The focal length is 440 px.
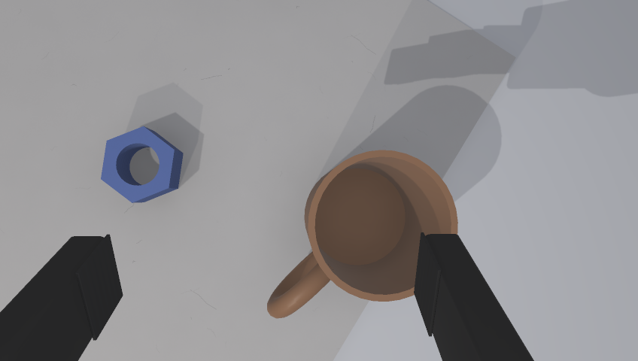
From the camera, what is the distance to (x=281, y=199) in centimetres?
27.3

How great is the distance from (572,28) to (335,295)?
0.23 metres

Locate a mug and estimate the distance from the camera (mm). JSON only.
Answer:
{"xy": [367, 229], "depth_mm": 271}

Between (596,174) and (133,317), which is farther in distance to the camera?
(596,174)

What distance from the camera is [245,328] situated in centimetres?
26.9

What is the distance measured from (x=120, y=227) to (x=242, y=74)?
0.12 m

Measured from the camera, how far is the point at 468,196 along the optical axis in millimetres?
282

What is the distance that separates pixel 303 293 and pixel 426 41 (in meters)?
0.18

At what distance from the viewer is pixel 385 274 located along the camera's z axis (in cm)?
23.1

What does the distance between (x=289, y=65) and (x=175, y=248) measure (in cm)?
13.5

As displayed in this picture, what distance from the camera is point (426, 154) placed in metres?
0.28

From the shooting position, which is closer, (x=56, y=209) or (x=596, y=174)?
(x=56, y=209)

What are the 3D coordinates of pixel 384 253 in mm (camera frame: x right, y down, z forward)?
(40, 45, 271)

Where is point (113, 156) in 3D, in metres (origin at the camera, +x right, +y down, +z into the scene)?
(-0.117, -0.014, 0.249)

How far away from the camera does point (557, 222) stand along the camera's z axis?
28.4 cm

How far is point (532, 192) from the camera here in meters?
0.28

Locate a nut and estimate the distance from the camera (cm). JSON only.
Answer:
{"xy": [123, 156], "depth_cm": 25.7}

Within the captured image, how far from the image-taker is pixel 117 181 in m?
0.25
